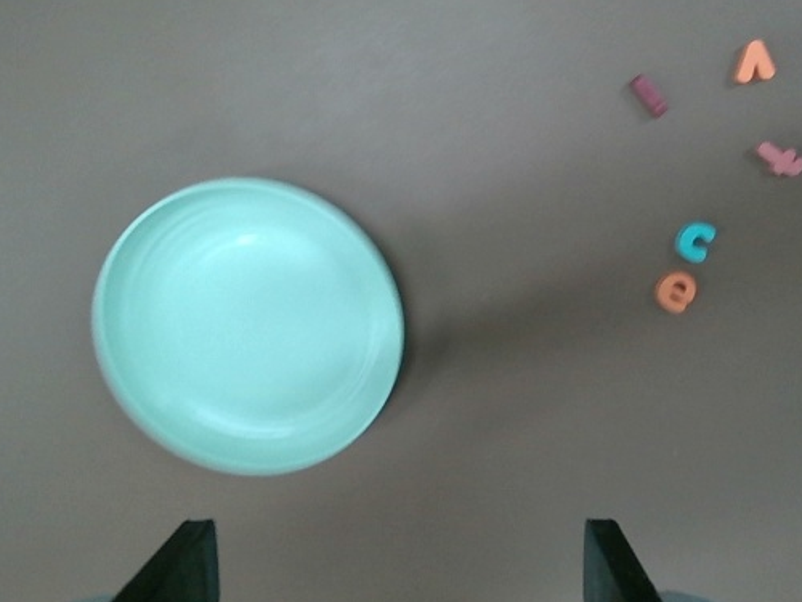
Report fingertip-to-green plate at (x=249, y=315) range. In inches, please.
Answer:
Around 11.1 in
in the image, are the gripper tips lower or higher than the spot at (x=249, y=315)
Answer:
Lower
